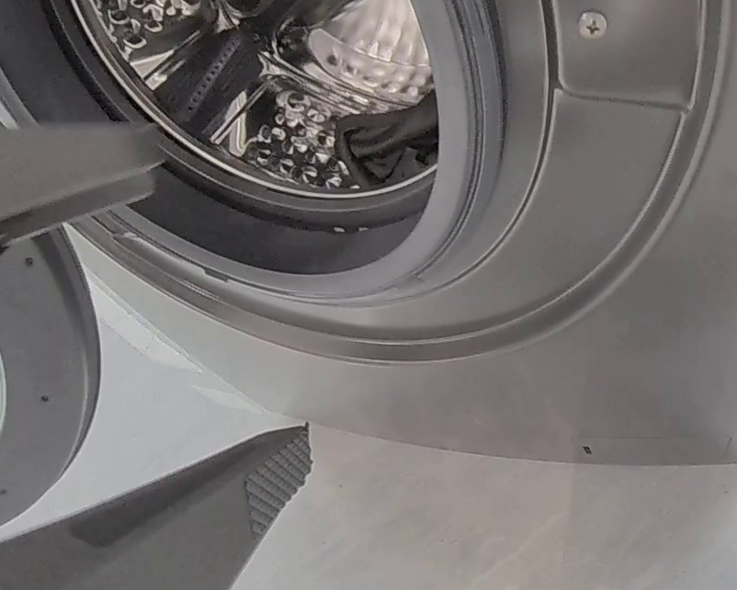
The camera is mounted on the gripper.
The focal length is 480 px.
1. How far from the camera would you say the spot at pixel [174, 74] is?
Depth: 44.9cm.
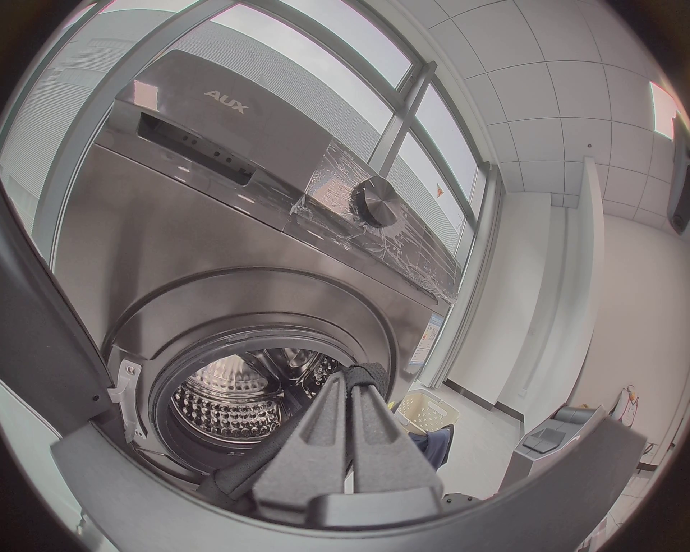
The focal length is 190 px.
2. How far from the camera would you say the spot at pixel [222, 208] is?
Depth: 13.3cm.
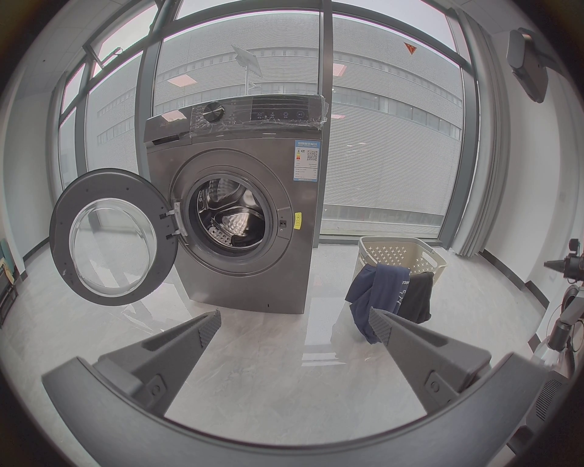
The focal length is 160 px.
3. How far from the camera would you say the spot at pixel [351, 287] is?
Depth: 58.2cm.
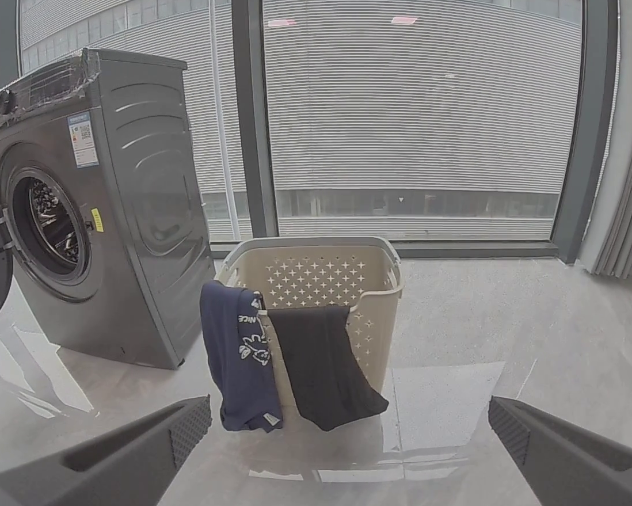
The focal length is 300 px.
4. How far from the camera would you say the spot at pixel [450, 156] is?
Depth: 118.9cm.
